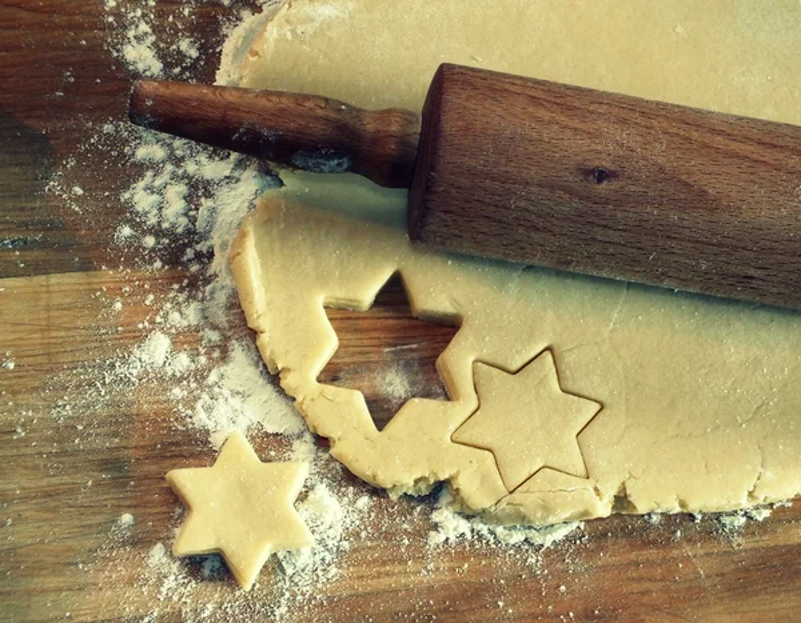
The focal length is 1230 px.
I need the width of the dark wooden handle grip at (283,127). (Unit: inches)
about 0.9 inches
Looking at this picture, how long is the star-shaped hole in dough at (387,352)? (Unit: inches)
about 2.4 inches
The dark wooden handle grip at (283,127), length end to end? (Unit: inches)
about 4.0 inches
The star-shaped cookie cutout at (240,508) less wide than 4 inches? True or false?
true
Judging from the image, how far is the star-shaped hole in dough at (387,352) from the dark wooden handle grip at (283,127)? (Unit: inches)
about 3.8 inches
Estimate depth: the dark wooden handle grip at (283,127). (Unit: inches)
about 17.0 inches
